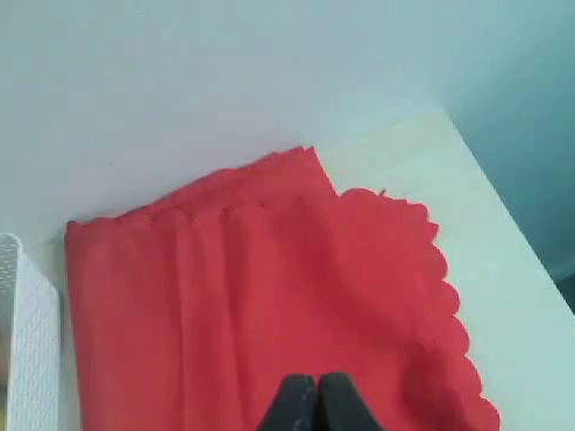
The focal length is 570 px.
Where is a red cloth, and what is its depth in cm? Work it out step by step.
Pixel: (240, 338)
Edge pixels: (79, 379), (468, 340)
Size in pixels = sqrt((468 - 79)^2 + (379 - 340)^2) = 391 px
Physical size ≈ 32.8 cm
Depth = focal length * physical size / size in pixels = 570 * 32.8 / 391 = 47.8 cm
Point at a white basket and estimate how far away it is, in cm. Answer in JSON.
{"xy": [30, 384], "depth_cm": 45.2}
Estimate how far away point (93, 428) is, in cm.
46.7
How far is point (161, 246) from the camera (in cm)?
54.1
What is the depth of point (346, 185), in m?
0.564
